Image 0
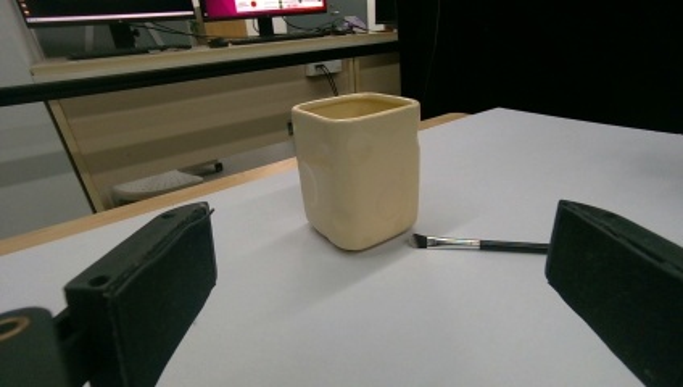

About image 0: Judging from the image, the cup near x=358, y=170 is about 13.7 cm long.
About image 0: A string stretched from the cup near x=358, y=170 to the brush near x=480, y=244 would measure 11.5 cm.
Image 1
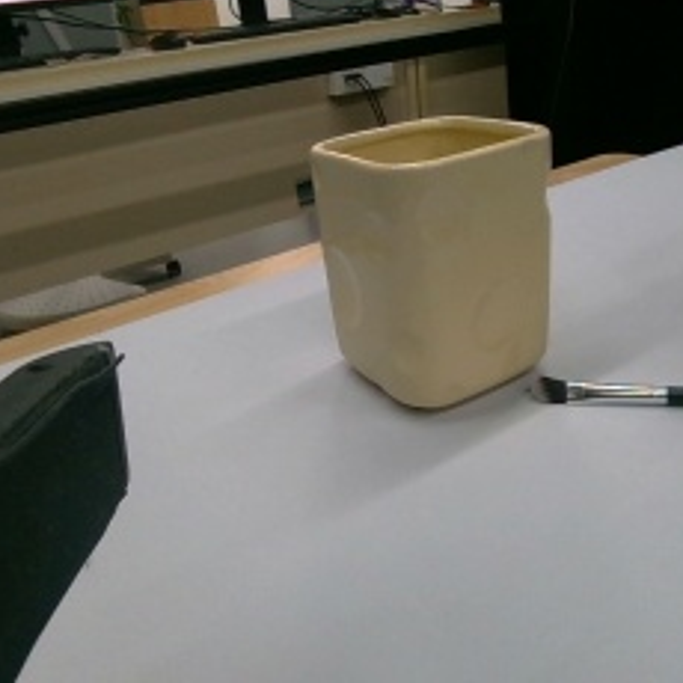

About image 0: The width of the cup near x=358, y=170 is 9.7 cm.
